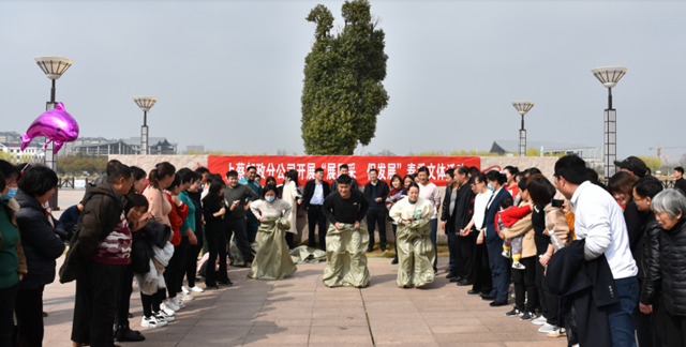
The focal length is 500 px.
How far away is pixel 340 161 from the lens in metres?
12.1

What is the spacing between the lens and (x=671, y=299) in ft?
12.0

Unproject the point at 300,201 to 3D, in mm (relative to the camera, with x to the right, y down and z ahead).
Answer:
(-900, 604, 10719)

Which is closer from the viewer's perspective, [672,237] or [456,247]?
[672,237]

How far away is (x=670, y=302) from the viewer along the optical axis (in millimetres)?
3670

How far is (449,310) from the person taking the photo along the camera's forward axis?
21.1 feet

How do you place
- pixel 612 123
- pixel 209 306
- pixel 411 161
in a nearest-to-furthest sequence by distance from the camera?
1. pixel 209 306
2. pixel 411 161
3. pixel 612 123

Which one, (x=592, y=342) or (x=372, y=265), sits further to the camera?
(x=372, y=265)

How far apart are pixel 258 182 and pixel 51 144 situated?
4.01 meters

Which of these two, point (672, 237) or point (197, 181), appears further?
point (197, 181)

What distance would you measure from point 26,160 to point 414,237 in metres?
41.4

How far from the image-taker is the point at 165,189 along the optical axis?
18.9ft

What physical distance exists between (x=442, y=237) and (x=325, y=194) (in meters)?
3.05

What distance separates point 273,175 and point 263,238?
385 cm

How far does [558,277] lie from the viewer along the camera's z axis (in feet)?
11.1

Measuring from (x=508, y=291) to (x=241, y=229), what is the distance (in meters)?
4.53

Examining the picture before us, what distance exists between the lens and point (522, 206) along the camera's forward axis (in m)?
5.98

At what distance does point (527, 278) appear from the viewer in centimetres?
589

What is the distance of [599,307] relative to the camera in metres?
3.34

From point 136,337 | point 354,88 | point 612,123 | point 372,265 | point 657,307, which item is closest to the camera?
point 657,307

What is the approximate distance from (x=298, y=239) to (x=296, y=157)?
1.93 m

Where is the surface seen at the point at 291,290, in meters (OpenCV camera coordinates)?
(-0.77, 1.74, 7.49)

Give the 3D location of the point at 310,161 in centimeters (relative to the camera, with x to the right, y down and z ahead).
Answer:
(-78, -29, 1204)
